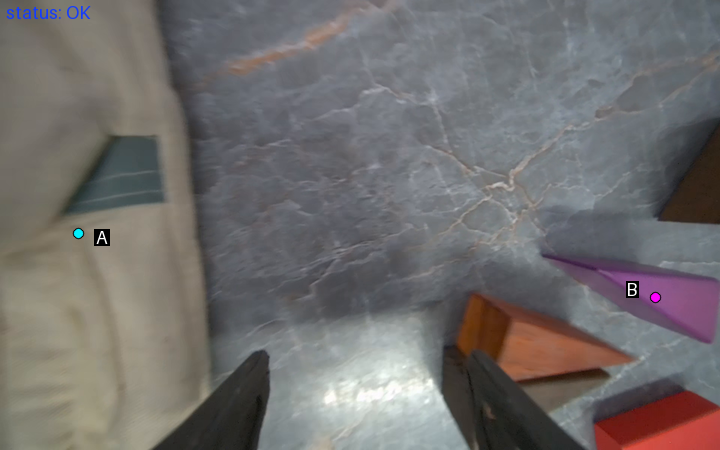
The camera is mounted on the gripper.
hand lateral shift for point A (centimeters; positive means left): +10.4
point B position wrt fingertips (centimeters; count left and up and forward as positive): (-11.7, +1.7, +1.5)
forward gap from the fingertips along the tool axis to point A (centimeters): 1.8
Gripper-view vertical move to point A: up
